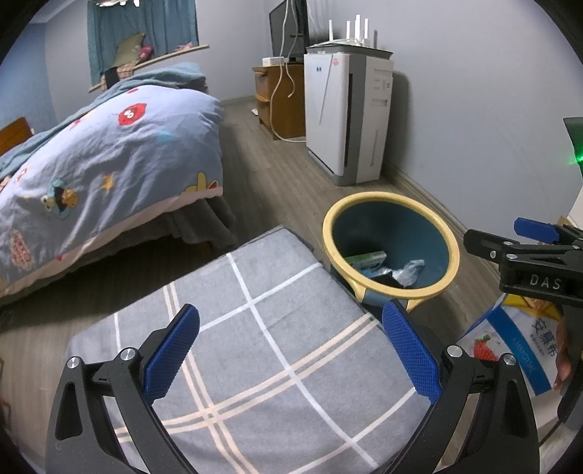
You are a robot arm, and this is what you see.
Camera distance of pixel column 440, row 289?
286 mm

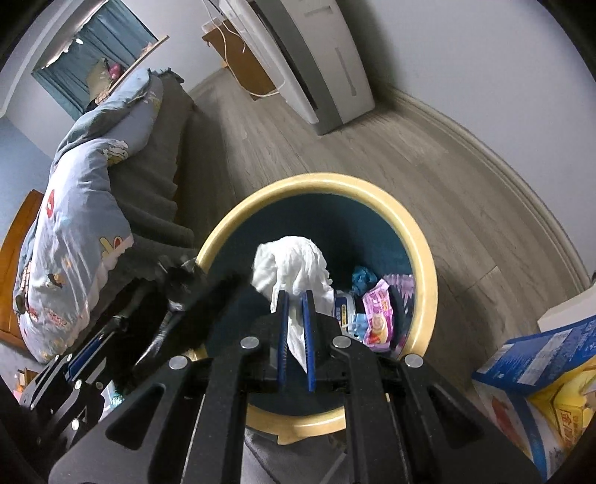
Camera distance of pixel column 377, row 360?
68 mm

